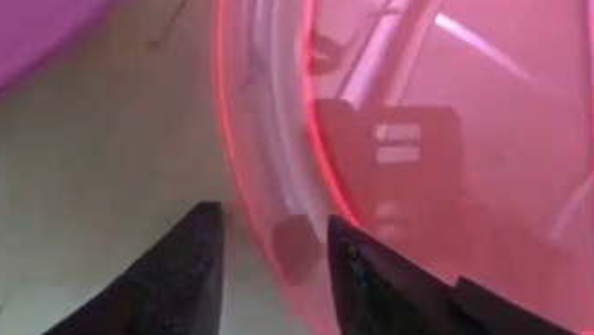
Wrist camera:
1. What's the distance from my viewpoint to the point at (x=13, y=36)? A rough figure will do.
around 0.08 metres
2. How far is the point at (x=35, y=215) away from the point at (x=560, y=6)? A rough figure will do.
around 0.10 metres
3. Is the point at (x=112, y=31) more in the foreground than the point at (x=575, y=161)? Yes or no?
yes
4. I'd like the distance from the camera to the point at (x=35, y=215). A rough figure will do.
around 0.10 metres
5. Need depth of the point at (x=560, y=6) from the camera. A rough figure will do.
around 0.11 metres
